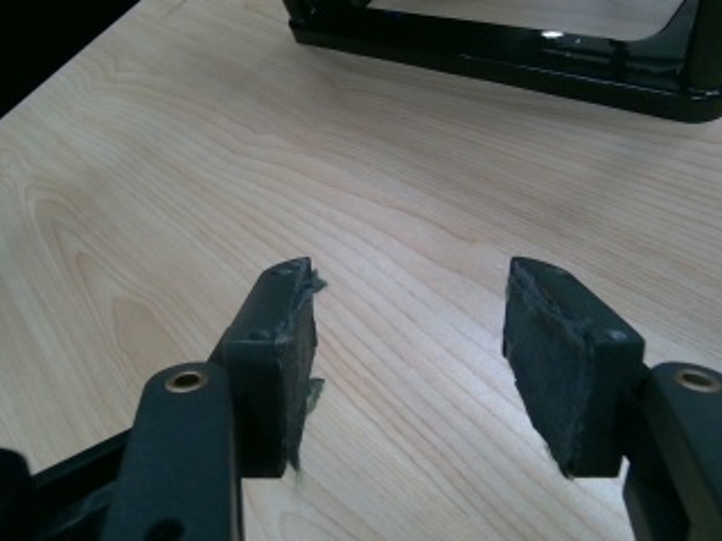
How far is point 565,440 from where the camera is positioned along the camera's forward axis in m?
0.079

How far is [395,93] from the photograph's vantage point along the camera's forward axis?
0.274 meters

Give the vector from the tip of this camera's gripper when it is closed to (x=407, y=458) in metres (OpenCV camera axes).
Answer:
(0.005, 0.057, 0.057)

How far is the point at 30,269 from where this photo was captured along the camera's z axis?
0.314 metres

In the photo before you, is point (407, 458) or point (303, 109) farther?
point (303, 109)

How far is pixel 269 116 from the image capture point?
12.06 inches

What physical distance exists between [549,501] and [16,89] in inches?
23.33

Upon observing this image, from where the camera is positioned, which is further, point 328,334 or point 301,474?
point 328,334

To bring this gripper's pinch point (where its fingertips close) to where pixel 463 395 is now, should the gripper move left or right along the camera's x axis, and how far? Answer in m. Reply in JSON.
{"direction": "right", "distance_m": 0.025}

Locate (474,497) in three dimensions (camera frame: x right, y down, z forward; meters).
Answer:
(0.037, 0.073, 0.155)

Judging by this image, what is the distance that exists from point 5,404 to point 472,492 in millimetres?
244

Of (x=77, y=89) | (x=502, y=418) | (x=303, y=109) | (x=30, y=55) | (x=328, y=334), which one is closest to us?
(x=502, y=418)

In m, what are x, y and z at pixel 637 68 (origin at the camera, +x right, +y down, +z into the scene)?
(0.118, -0.087, 0.206)

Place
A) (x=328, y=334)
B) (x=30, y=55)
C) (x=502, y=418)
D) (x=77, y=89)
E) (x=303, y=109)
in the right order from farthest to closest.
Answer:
(x=30, y=55)
(x=77, y=89)
(x=303, y=109)
(x=328, y=334)
(x=502, y=418)

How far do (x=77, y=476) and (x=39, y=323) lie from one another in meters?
0.264

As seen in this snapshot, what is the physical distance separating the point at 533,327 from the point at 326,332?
0.129 m

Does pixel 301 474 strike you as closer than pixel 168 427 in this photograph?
No

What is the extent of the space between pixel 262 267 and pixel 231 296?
0.021m

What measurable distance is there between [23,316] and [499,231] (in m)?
0.275

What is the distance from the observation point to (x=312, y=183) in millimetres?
260

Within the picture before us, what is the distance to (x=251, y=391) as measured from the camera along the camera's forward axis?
0.238ft

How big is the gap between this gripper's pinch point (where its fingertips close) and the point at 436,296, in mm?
88

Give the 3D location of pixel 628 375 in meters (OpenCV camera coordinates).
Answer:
(0.039, 0.015, 0.071)

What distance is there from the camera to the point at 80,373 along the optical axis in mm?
250

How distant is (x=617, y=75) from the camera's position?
0.209 metres

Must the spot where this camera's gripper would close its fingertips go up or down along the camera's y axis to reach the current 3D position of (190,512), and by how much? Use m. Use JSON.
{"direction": "down", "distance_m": 0.016}

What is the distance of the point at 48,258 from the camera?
0.313 metres
